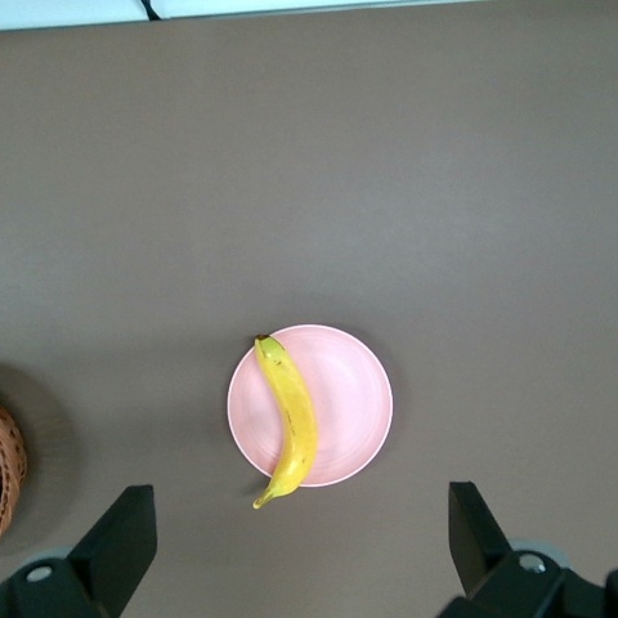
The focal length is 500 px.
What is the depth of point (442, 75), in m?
0.589
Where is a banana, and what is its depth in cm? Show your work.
Location: (299, 451)
Edges: (284, 495), (287, 352)
Apparent size = √((287 - 284)² + (495 - 352)²) = 143 px
Real size ≈ 17.3 cm
Depth = focal length · real size / apparent size = 500 · 17.3 / 143 = 60.5 cm
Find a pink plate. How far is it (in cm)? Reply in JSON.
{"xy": [348, 383], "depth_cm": 61.0}
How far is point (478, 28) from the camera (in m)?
0.586
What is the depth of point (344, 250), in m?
0.603
